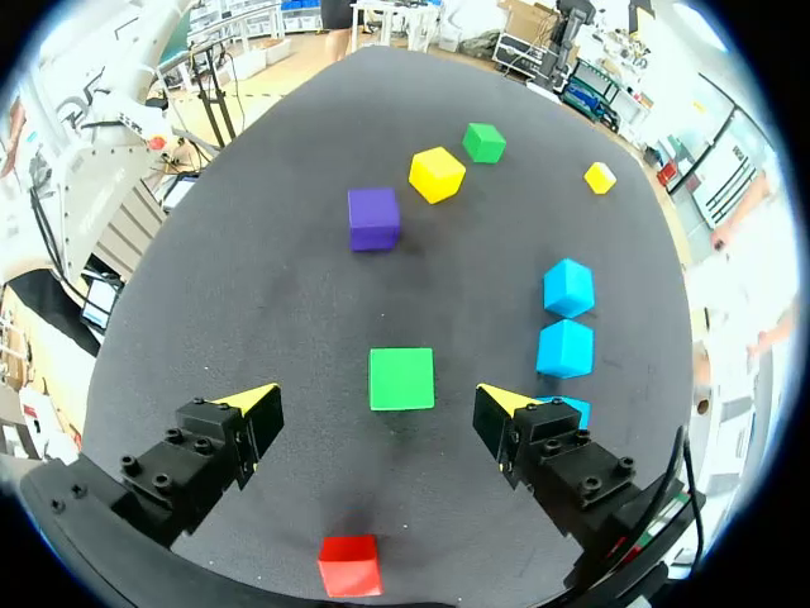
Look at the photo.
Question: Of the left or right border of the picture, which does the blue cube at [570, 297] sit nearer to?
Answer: right

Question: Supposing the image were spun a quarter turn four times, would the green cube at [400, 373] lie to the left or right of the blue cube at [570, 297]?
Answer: left

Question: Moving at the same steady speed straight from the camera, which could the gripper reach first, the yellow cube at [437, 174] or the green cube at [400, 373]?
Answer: the green cube

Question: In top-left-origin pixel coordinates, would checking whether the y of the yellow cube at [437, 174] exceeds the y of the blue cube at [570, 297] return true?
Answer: no

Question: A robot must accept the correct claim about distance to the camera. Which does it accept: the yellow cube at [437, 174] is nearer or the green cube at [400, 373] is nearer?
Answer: the green cube is nearer

